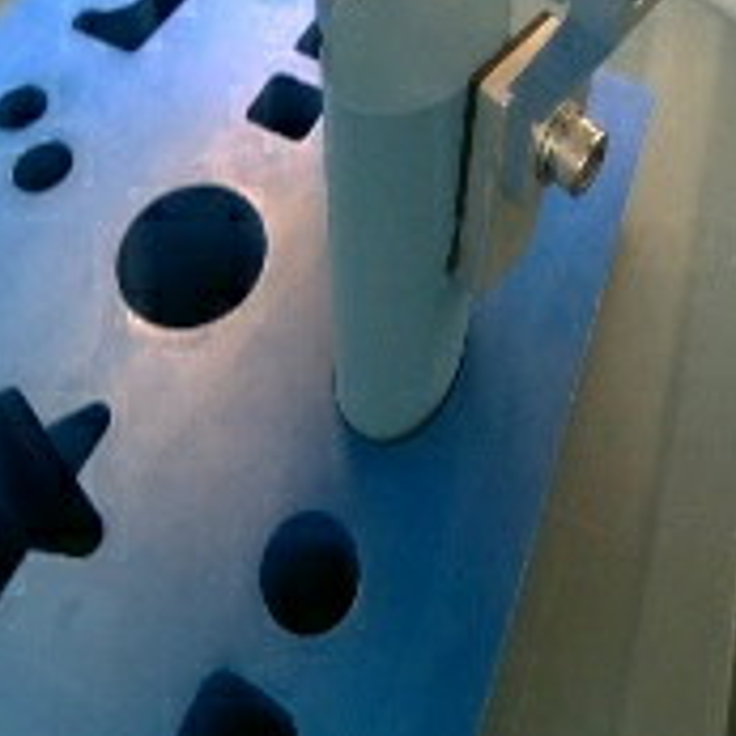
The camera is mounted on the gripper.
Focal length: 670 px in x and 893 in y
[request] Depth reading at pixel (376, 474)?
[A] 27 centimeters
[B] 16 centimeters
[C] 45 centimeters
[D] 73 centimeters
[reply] B
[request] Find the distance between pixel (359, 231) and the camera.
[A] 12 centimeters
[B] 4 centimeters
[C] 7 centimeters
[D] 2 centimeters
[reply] A
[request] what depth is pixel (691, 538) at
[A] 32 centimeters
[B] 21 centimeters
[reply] B
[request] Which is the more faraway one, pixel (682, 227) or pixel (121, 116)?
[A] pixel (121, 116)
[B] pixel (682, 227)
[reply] B
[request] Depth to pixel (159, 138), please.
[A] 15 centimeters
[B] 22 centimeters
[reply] B
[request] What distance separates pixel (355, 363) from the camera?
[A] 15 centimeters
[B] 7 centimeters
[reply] A
